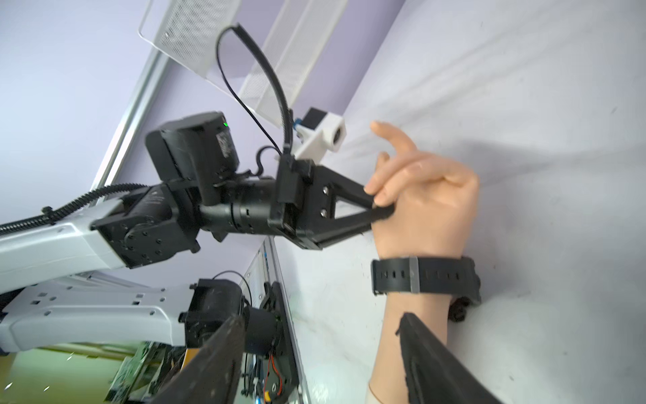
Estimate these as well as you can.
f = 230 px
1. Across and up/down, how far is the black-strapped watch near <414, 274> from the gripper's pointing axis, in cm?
6.5 centimetres right, then 2.6 centimetres down.
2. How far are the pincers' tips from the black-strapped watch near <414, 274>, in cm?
About 9.0 centimetres.
